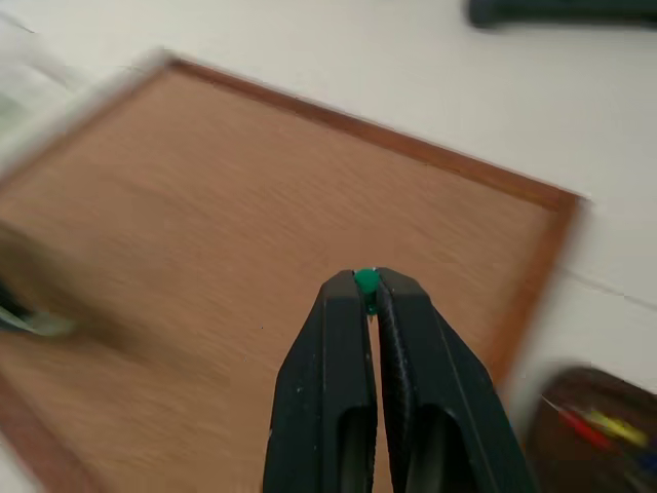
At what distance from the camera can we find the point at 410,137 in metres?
0.28

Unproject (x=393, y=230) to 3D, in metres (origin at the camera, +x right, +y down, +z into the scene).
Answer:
(0.042, -0.010, 0.242)

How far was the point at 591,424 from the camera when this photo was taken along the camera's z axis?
17.7 centimetres

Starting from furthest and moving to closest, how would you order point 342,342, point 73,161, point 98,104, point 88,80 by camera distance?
1. point 88,80
2. point 98,104
3. point 73,161
4. point 342,342

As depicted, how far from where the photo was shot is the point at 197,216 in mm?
255

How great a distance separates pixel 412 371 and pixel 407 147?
23.7 centimetres

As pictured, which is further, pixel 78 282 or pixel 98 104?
pixel 98 104

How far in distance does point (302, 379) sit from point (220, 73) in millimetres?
336

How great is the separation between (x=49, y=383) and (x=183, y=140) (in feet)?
0.59

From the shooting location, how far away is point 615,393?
18.3cm

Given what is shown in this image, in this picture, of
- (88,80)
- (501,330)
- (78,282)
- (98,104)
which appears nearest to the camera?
(501,330)

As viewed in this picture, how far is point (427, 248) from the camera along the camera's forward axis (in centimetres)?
23.3

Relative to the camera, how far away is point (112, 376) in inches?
7.93

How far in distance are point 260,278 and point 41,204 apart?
0.544 ft

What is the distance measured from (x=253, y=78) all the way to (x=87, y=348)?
0.841 feet

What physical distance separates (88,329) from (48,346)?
21 millimetres

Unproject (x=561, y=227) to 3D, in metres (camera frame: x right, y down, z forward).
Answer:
(0.142, -0.012, 0.238)

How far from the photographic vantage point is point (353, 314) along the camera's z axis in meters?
0.07

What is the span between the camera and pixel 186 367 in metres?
0.20

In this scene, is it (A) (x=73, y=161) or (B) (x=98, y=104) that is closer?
(A) (x=73, y=161)

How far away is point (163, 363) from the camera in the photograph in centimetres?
20.4

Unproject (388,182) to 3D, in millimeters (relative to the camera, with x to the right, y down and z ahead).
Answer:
(43, -42, 263)

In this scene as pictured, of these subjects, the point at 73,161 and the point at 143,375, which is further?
the point at 73,161
